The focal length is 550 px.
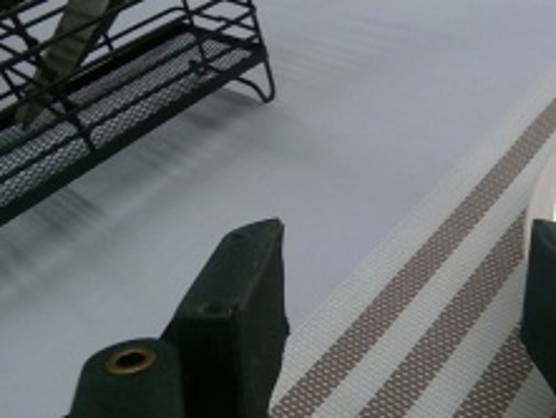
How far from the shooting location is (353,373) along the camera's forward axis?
167mm

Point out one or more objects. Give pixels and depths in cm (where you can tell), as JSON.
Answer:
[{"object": "knife blade", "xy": [84, 6], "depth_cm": 28.3}, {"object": "mat", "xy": [418, 346], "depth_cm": 16.7}, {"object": "basket", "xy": [16, 107]}]

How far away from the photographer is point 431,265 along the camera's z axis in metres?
0.19

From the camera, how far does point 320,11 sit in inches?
15.21

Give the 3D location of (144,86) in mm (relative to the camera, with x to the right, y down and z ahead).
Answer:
(-75, -70, 332)

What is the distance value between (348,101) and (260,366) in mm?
227

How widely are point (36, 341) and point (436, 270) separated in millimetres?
151

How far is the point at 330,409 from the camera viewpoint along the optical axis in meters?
0.16

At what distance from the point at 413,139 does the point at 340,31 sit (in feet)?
0.45

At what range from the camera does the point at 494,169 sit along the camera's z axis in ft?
0.72

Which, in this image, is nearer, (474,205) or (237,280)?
(237,280)

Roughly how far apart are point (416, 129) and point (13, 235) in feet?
0.64

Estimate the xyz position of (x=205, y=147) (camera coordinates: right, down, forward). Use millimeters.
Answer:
(-36, -31, 290)

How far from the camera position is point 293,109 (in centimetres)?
29.7

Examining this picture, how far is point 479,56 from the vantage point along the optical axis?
0.29 meters

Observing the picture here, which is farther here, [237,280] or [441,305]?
[441,305]

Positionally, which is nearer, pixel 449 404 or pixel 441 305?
pixel 449 404

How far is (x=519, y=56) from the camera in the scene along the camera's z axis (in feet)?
0.92
